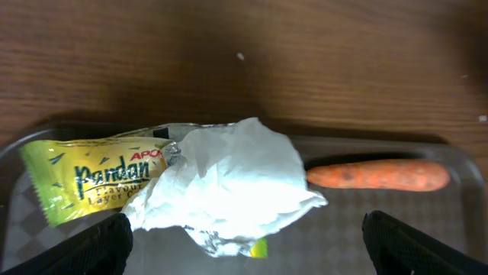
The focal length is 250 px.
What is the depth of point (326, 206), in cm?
21.0
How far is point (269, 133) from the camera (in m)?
0.153
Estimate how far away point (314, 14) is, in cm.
23.2
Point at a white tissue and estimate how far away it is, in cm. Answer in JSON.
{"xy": [231, 193], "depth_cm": 15.0}
